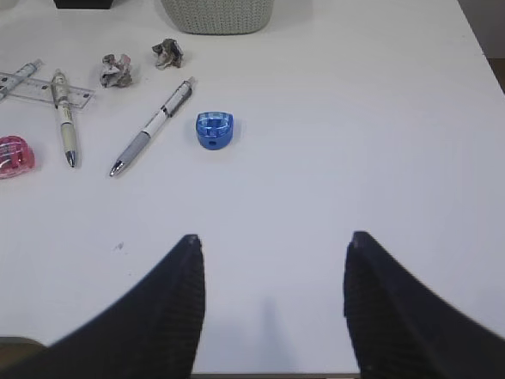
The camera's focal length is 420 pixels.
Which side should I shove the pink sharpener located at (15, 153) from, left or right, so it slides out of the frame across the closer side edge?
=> Right
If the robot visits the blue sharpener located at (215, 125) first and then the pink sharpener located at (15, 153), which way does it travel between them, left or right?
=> Left
